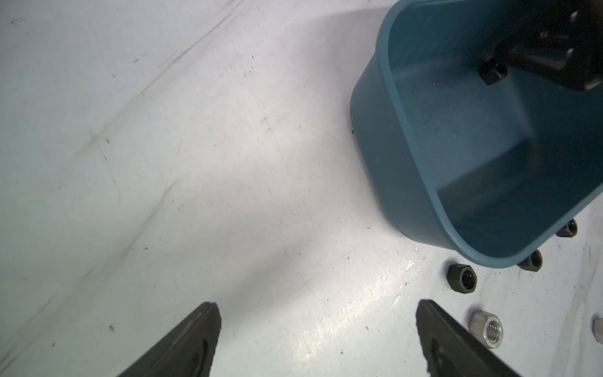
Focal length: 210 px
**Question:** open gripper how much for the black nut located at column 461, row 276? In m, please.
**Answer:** I'd estimate 0.025 metres.

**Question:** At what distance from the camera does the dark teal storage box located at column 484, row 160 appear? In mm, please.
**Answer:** 219 millimetres.

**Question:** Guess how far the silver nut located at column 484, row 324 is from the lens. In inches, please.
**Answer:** I'd estimate 7.3 inches.

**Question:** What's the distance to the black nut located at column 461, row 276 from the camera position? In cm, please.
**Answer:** Roughly 17.8 centimetres.

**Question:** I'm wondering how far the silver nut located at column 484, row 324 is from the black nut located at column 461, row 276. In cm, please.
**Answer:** My estimate is 4.8 centimetres.

